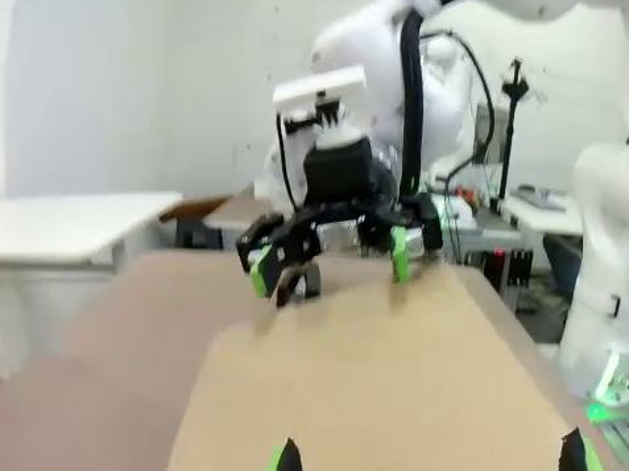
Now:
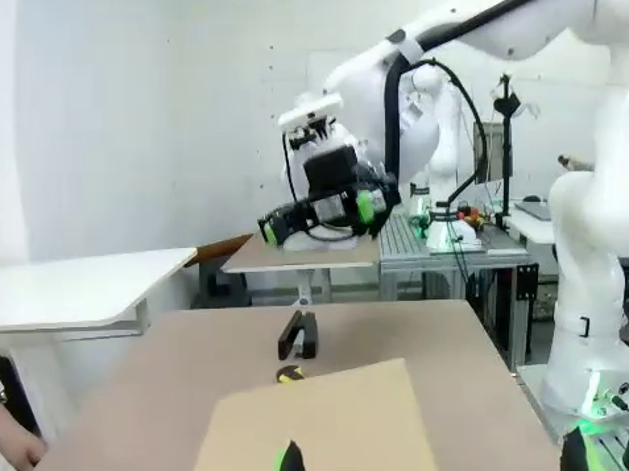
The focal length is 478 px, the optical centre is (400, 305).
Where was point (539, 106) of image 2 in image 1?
[545, 95]
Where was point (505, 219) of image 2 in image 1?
[500, 204]
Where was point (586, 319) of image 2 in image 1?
[616, 298]
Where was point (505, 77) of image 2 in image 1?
[516, 62]
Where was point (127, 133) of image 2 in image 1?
[120, 78]
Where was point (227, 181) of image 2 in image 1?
[216, 138]
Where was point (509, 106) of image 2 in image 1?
[517, 91]
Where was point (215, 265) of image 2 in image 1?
[194, 221]
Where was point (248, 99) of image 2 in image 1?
[247, 57]
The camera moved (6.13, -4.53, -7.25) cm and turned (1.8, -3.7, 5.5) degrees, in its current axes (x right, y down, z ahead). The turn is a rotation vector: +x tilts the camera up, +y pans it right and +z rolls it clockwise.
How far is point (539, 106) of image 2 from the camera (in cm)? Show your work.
In image 1: (545, 95)
Lens distortion: too large to triangulate
Depth ≈ 306.0 cm
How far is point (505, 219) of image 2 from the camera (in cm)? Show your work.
In image 1: (500, 204)
Lens distortion: small
Corrected for the turn = (500, 204) rotated by (-1.8, 3.7, -5.5) degrees = (522, 208)
Disparity in x = 522 − 505 = 17 px
Pixels from centre = 522 − 400 = 122 px
Depth = (focal length × move right − pixels from centre × move ahead) ÷ disparity = (478 × 6.13 − 122 × (-7.25)) ÷ 17 = (2930.14 − (-884.5)) ÷ 17 = 3814.64 ÷ 17 = 224.4 cm
